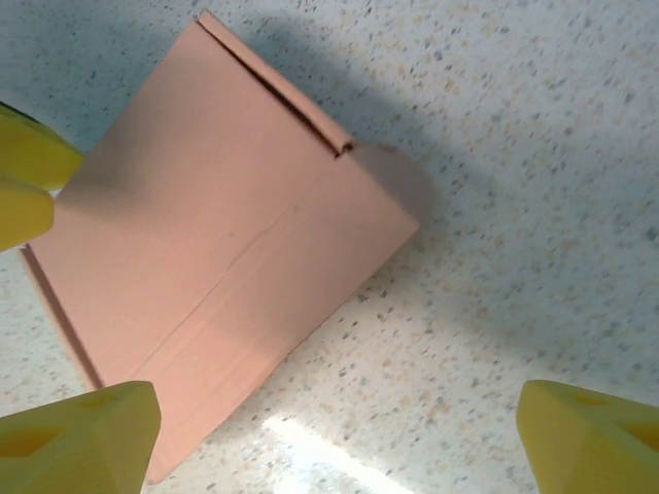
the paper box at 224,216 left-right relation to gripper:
Left
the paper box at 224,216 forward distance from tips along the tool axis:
8.1 centimeters
